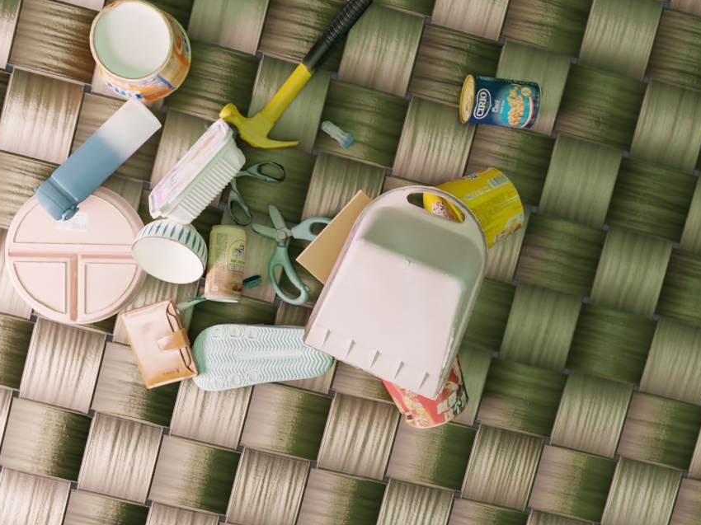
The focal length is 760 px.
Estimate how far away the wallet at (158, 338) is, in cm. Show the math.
Edges: (146, 305), (173, 382)
Real size across the line of sight ≈ 13.1 cm
Size in pixels = √((173 - 146)² + (382 - 305)²) = 82 px
Distance from the camera = focal length · real size / size in pixels = 760 · 13.1 / 82 = 121.4 cm
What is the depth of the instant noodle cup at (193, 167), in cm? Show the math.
Edges: (233, 132), (154, 218)
Real size across the line of sight ≈ 17.9 cm
Size in pixels = √((233 - 154)² + (218 - 132)²) = 117 px
Distance from the camera = focal length · real size / size in pixels = 760 · 17.9 / 117 = 116.3 cm
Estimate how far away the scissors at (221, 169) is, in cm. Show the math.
Edges: (235, 132), (162, 213)
Real size across the line of sight ≈ 17.5 cm
Size in pixels = √((235 - 162)² + (213 - 132)²) = 109 px
Distance from the camera = focal length · real size / size in pixels = 760 · 17.5 / 109 = 122.0 cm
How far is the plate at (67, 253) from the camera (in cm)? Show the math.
Edges: (7, 271), (144, 272)
Real size across the line of sight ≈ 21.9 cm
Size in pixels = √((144 - 7)² + (272 - 271)²) = 137 px
Distance from the camera = focal length · real size / size in pixels = 760 · 21.9 / 137 = 121.5 cm
